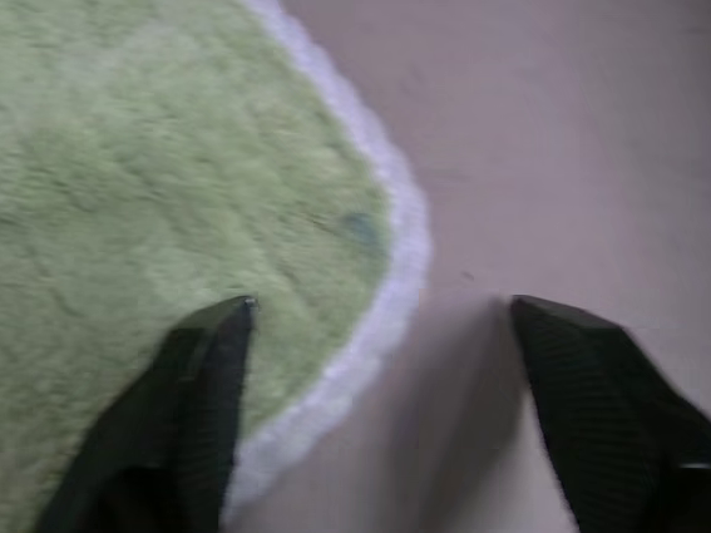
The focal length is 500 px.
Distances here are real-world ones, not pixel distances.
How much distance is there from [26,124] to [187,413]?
7.9 centimetres

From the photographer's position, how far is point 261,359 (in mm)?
96

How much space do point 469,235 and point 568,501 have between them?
5.3cm

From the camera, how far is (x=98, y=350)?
0.09 metres

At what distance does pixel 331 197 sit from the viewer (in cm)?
10.4

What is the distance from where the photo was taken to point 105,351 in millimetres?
92

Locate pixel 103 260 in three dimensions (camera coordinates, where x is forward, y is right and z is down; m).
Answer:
(0.097, -0.050, -0.001)

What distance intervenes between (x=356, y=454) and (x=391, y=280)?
0.04 metres

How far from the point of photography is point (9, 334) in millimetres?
91

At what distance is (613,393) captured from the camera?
7.0 cm

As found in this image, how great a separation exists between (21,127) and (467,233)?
0.10m

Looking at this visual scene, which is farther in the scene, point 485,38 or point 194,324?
point 485,38

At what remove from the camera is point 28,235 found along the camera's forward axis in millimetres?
97

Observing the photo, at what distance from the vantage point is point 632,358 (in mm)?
74

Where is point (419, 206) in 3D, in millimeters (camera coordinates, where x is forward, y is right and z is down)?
(106, 14, -13)

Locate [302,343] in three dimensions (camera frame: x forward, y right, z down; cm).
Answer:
(9.7, -1.0, 1.5)

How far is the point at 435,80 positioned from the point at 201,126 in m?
0.05

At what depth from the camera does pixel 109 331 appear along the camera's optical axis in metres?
0.09

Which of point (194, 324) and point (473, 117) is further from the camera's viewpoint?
point (473, 117)

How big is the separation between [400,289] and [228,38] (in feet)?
0.23
